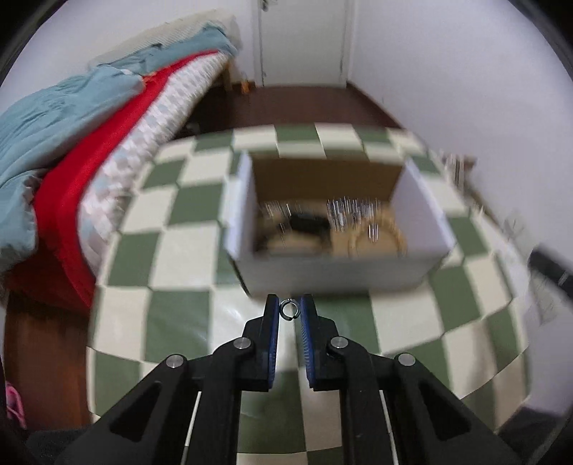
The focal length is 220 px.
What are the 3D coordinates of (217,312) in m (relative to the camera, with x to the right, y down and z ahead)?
(-0.066, 0.065, 0.191)

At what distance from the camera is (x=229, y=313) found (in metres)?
0.191

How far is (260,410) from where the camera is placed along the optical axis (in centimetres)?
14.3

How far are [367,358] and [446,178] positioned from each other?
1.301 ft

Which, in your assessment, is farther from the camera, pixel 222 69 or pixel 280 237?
pixel 222 69

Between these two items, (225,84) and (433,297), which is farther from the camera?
(225,84)

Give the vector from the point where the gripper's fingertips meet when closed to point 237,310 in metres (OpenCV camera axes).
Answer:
(-0.046, 0.028, 0.063)

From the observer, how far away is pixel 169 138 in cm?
47.7

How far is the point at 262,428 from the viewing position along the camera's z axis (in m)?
0.132

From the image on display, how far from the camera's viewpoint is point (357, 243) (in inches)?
9.23

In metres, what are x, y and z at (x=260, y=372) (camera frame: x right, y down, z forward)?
(-0.009, 0.043, 0.063)

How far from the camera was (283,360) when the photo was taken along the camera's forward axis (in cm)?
16.9

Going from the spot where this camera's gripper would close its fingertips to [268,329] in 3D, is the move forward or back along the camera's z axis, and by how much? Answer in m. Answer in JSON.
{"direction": "back", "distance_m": 0.046}

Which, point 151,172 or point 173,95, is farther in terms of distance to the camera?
point 173,95

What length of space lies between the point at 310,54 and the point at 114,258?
7.558 feet

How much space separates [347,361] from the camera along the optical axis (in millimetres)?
63

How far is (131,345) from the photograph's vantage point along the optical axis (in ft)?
0.535

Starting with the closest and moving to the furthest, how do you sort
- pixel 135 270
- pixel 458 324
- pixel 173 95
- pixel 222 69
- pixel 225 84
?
pixel 458 324 < pixel 135 270 < pixel 173 95 < pixel 222 69 < pixel 225 84

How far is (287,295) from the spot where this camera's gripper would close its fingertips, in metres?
0.076

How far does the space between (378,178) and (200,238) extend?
0.217 meters

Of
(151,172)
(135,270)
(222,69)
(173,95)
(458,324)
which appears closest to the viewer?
(458,324)

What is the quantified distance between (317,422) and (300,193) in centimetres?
23.8

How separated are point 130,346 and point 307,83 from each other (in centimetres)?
243.8

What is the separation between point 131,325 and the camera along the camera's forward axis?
175mm

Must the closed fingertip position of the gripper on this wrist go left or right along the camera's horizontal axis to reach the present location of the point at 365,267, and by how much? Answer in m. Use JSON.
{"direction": "right", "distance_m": 0.060}

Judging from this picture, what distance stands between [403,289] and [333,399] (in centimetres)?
13.0

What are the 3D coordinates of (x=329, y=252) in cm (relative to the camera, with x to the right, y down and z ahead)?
(4.3, 1.0, 22.7)
